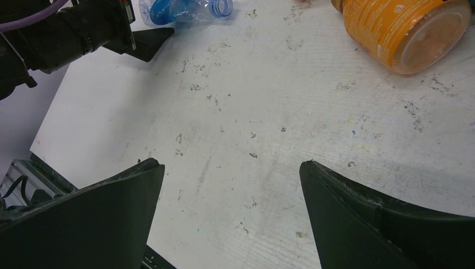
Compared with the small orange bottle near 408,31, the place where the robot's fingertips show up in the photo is lower.
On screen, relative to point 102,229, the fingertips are higher.
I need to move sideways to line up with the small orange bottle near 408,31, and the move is 13.0 centimeters right.
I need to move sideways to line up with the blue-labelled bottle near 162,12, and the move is 11.5 centimeters left.
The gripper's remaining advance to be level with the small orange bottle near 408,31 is 9.0 centimeters.
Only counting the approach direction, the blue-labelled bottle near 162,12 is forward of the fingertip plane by 32.3 centimeters.
